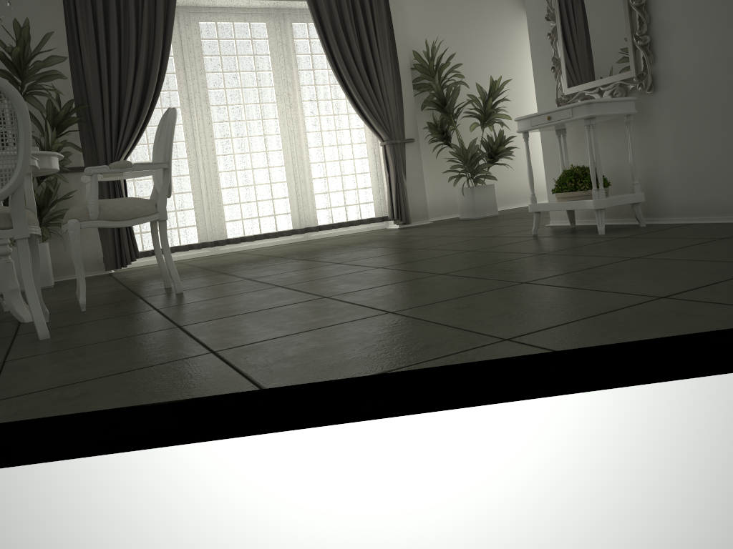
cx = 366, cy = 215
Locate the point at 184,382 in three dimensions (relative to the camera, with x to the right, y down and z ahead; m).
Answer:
(-0.46, 0.42, 1.60)

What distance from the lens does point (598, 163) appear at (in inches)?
148

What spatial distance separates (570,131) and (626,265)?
2.24 m

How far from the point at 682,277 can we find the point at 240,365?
1.49 m

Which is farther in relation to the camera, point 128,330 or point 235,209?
point 235,209

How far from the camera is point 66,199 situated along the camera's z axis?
5.56 metres

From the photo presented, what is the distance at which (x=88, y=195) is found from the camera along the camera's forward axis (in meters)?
3.74

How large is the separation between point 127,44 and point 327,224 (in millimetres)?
2537

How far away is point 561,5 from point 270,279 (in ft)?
9.08

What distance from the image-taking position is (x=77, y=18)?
541 cm

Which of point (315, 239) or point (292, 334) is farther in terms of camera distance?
point (315, 239)

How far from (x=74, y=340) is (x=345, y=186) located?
14.4 ft

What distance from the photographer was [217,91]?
6.10 m

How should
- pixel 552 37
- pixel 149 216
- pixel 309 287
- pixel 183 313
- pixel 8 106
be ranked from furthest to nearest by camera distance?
pixel 552 37, pixel 149 216, pixel 309 287, pixel 183 313, pixel 8 106

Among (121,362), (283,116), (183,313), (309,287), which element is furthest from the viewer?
(283,116)

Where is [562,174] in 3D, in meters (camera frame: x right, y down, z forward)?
(1.27, -0.26, 4.10)

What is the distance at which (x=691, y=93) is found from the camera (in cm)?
370

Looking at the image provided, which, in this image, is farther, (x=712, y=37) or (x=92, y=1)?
(x=92, y=1)

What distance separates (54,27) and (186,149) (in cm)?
152

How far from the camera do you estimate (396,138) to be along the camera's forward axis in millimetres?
6755

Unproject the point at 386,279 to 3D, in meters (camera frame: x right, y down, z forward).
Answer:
(0.09, 0.31, 3.00)

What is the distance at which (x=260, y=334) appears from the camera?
2070 millimetres

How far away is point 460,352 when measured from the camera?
61.1 inches
